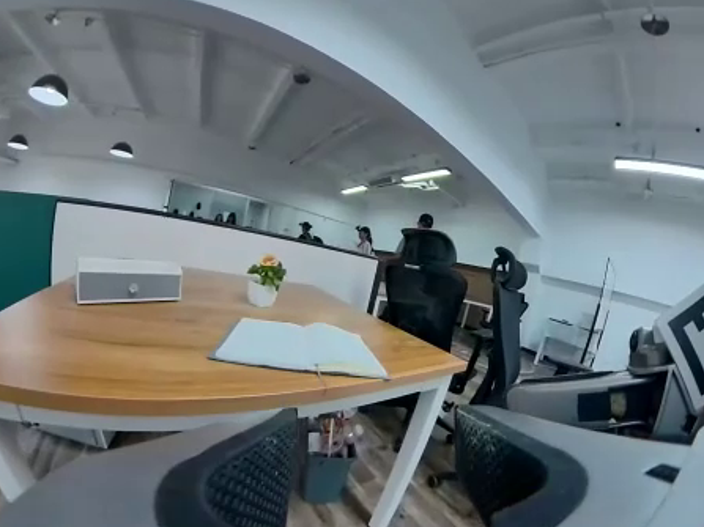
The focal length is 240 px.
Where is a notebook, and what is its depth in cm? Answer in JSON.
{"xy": [301, 350], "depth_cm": 42.5}
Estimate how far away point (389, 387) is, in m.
0.443
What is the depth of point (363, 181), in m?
5.709
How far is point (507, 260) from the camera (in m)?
0.930
